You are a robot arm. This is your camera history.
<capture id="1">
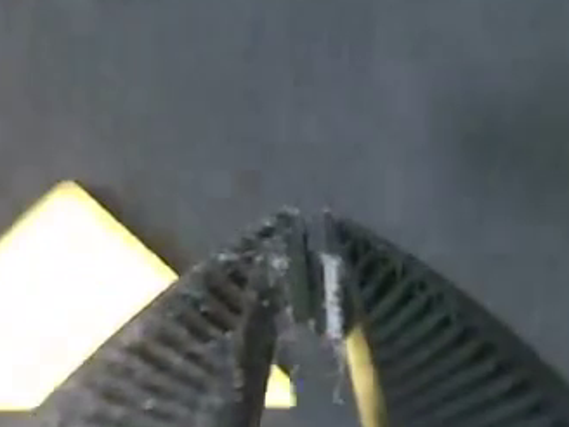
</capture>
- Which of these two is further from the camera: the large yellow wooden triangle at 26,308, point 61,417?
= large yellow wooden triangle at 26,308
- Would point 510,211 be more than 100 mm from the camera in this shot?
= Yes
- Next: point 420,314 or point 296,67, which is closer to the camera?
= point 420,314
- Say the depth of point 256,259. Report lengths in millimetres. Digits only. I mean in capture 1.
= 122
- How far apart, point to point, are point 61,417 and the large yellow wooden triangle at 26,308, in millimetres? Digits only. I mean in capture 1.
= 90
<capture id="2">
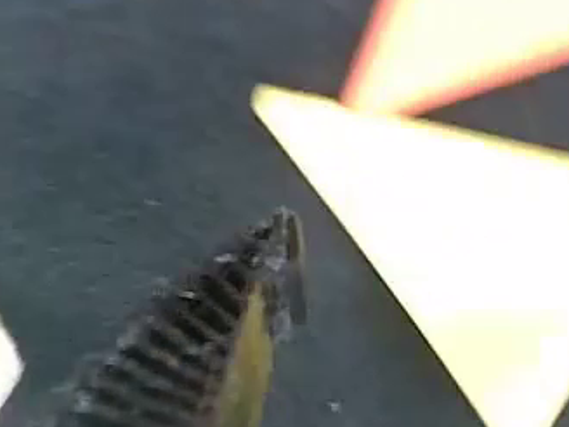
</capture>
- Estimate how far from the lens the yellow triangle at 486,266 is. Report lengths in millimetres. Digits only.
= 148
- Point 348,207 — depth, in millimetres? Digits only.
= 143
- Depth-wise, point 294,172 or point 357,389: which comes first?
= point 294,172
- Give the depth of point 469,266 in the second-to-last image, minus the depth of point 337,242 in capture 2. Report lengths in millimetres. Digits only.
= 41
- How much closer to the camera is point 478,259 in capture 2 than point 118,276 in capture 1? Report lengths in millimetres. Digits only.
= 31
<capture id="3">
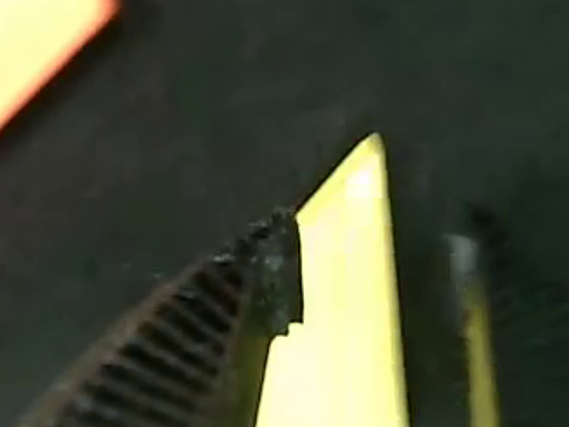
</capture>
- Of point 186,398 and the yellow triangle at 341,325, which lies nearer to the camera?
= point 186,398
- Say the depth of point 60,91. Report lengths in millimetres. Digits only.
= 137
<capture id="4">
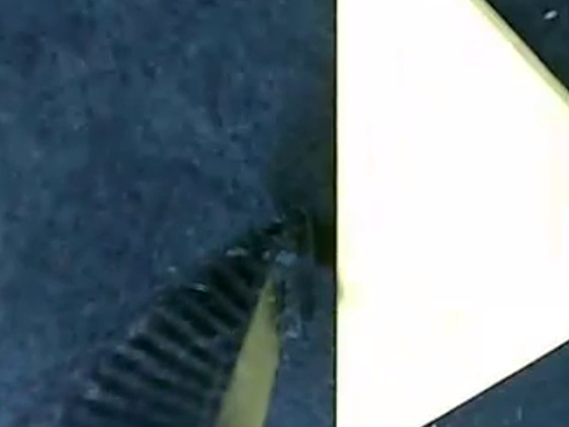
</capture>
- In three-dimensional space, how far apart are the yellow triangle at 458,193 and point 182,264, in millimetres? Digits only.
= 43
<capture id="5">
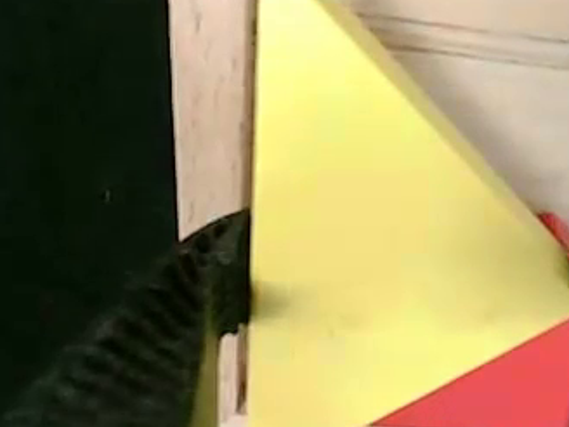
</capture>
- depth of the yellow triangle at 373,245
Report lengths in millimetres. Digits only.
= 115
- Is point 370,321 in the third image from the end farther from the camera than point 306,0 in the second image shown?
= Yes
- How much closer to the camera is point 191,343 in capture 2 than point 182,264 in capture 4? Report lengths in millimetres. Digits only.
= 21
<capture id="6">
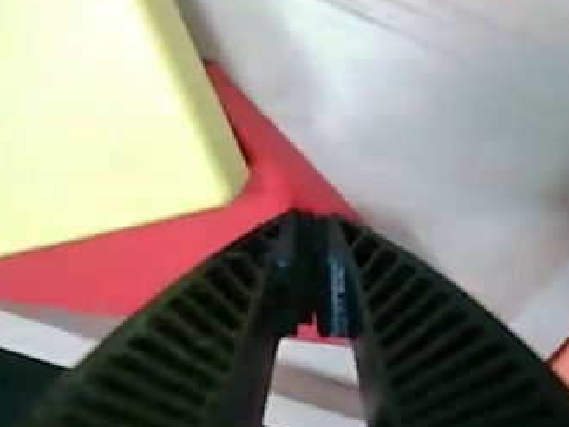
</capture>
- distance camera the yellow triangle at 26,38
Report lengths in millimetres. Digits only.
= 111
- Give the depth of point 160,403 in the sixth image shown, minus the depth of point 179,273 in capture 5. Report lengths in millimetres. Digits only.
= -21
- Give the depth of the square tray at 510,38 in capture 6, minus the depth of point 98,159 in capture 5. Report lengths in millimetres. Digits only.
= -38
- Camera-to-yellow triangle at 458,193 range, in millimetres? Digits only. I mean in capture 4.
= 107
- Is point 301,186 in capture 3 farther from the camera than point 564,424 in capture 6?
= Yes
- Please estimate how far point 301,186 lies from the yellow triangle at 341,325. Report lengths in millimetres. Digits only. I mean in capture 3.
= 31
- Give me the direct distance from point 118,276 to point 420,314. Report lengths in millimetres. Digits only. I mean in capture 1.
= 90
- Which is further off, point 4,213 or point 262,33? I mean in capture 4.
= point 4,213
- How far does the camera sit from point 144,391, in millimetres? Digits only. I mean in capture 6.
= 94
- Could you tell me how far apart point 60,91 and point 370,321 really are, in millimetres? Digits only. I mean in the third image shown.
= 74
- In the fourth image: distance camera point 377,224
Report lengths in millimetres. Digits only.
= 112
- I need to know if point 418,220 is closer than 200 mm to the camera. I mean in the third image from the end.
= Yes
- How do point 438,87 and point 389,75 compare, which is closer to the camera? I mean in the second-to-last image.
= point 389,75
